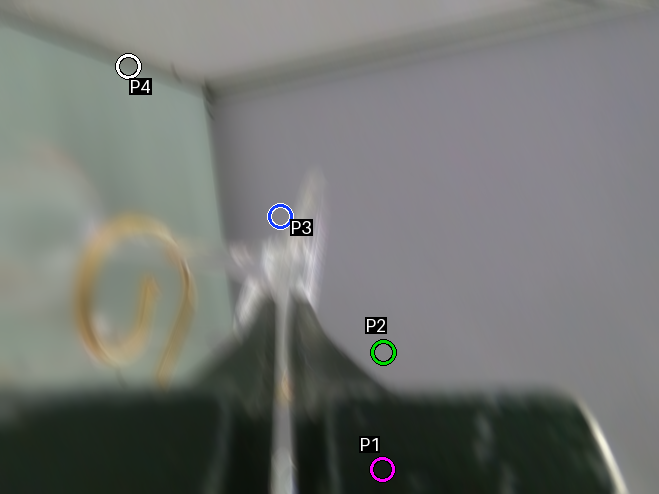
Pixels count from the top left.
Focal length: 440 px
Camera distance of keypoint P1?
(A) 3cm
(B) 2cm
(A) 3cm

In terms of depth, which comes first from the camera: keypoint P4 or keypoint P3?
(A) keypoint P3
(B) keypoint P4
(B) keypoint P4

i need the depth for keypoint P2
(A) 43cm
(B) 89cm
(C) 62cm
(B) 89cm

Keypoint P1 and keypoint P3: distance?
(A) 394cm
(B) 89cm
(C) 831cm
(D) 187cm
(B) 89cm

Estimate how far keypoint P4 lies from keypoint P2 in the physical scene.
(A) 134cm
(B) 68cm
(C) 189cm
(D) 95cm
(B) 68cm

